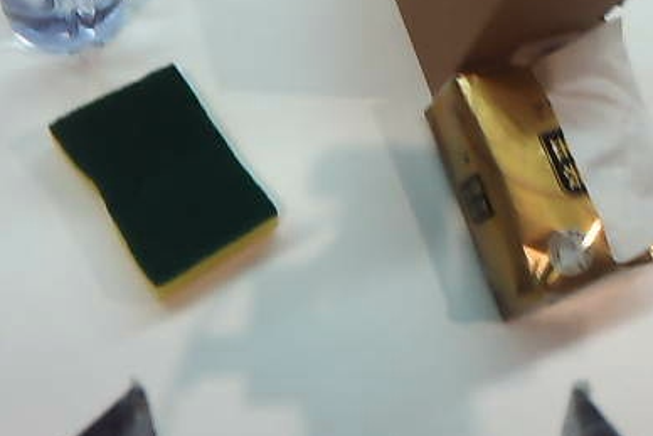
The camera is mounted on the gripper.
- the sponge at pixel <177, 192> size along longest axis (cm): 10
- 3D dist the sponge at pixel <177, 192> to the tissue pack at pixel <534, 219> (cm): 18
